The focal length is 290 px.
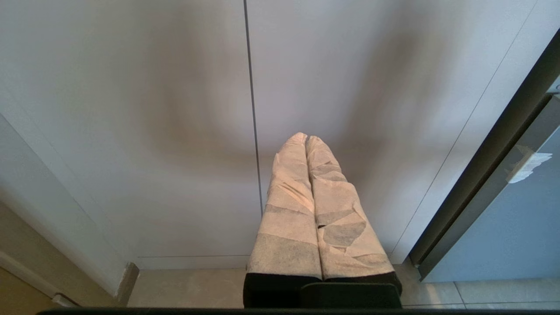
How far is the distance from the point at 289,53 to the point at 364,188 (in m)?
0.430

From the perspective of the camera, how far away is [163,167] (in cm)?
66.1

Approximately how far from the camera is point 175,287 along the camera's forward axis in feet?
3.455

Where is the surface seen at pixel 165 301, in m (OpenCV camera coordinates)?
(-0.403, 0.509, 1.023)

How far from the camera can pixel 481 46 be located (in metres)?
0.492

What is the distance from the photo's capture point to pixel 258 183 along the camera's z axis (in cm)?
71.9

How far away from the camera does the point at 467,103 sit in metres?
0.577

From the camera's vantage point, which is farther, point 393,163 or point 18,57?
point 393,163

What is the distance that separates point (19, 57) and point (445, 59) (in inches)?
28.01

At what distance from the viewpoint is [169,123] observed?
57.2 cm

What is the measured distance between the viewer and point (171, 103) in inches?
21.28

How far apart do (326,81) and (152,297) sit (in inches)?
38.69

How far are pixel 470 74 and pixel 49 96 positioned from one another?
770 millimetres

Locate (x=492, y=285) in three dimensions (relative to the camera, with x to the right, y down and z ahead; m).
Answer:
(0.801, 0.470, 1.054)

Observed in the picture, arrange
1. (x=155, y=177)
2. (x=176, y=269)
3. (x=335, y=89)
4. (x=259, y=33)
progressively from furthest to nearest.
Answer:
(x=176, y=269) > (x=155, y=177) > (x=335, y=89) > (x=259, y=33)

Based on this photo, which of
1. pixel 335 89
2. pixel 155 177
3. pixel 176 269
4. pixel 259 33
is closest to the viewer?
pixel 259 33

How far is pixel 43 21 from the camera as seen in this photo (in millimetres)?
428

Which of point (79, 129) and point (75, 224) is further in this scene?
point (75, 224)

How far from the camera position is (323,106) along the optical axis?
564 millimetres

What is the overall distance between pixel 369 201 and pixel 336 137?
0.909ft

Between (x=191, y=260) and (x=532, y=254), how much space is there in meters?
1.118

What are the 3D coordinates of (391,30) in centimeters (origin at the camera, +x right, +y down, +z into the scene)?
(18.6, -20.9, 46.5)
